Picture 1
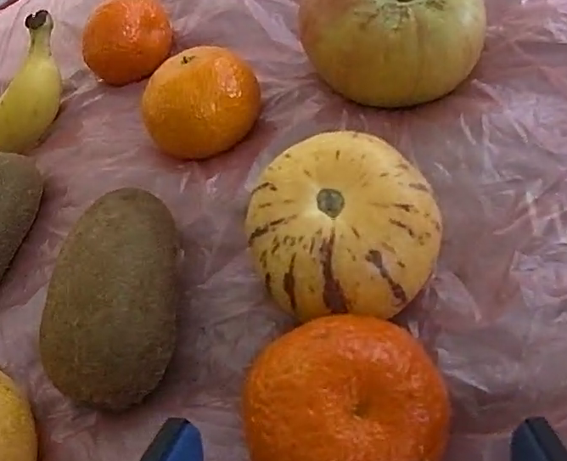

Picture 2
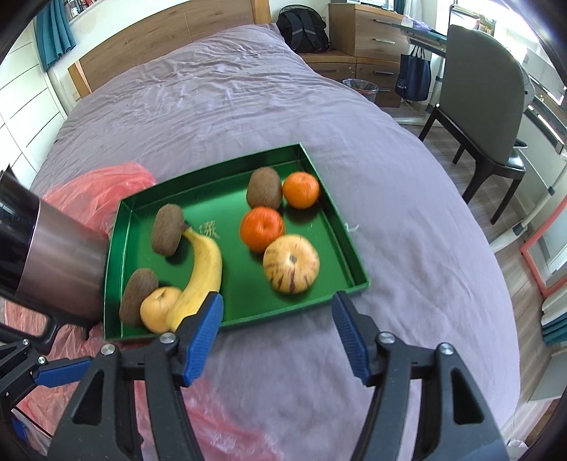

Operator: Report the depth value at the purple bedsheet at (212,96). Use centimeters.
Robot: I'd estimate 49.6 centimetres.
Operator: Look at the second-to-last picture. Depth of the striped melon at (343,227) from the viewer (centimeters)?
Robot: Close to 12.2 centimetres.
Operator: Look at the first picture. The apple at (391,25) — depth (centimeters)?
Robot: Estimated at 16.6 centimetres.
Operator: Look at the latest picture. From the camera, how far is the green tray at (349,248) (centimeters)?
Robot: Estimated at 21.2 centimetres.
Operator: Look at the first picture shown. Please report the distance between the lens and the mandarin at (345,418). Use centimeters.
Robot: 9.6 centimetres.
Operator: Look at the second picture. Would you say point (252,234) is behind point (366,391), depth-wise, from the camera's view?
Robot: Yes
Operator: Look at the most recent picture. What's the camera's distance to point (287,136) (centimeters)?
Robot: Roughly 34.2 centimetres from the viewpoint.
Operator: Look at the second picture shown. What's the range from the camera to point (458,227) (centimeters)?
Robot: Estimated at 22.3 centimetres.
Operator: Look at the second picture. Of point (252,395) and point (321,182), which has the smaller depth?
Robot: point (252,395)
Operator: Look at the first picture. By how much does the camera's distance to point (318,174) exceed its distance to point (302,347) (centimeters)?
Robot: Just about 2.4 centimetres.
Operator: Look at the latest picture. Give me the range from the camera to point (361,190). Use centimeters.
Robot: Close to 26.7 centimetres.
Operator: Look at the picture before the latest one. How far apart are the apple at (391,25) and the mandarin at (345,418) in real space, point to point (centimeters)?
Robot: That's roughly 13.0 centimetres.
